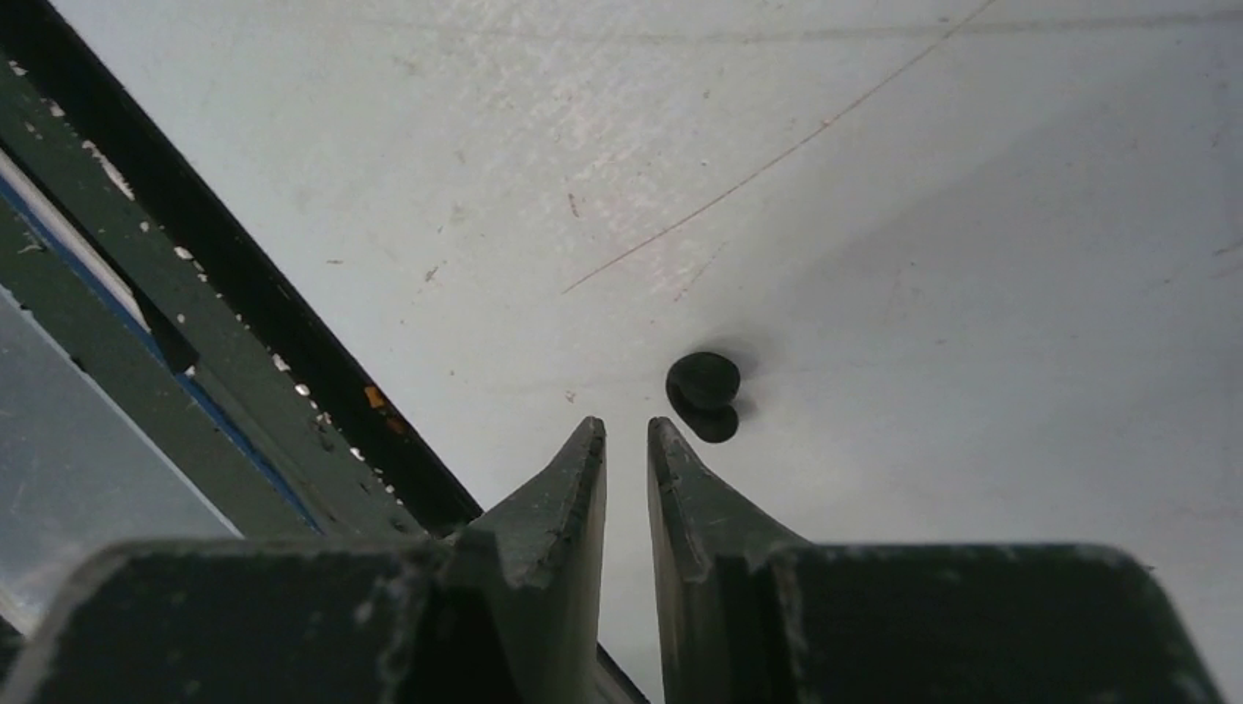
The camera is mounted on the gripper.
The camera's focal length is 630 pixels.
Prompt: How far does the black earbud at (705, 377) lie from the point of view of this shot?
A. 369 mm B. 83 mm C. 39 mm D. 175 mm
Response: D.

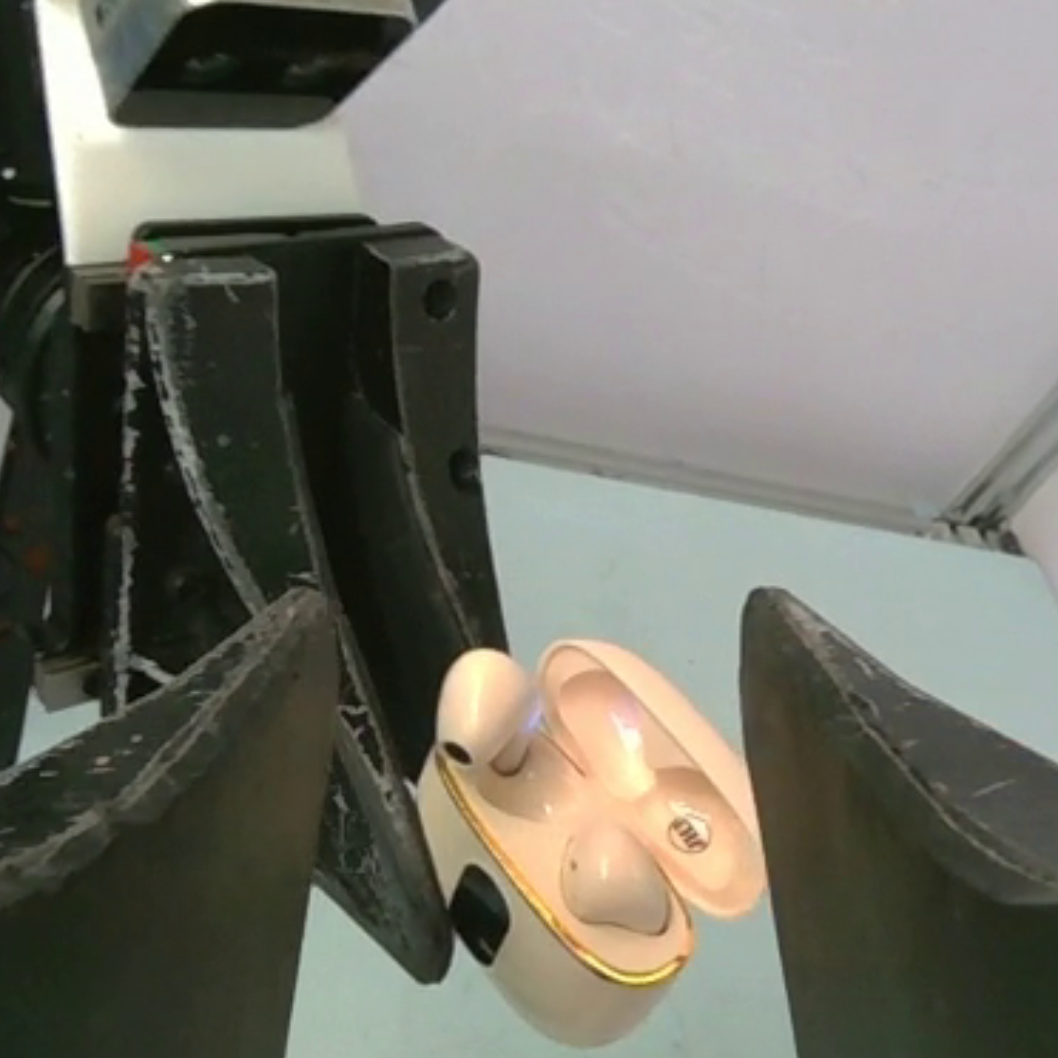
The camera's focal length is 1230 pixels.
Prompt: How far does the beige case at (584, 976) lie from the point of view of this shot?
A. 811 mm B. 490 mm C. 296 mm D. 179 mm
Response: D.

